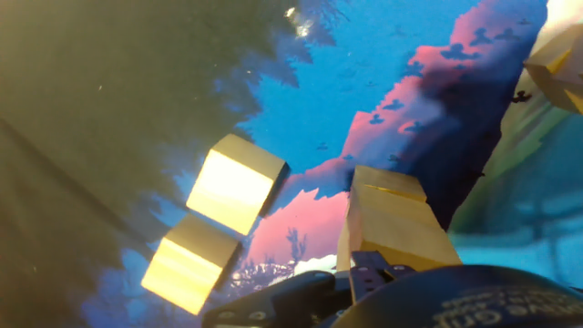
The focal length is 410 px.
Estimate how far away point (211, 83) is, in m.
0.386
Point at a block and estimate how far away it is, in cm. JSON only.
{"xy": [240, 173], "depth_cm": 34.6}
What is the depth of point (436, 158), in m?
0.381
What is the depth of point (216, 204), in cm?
35.7
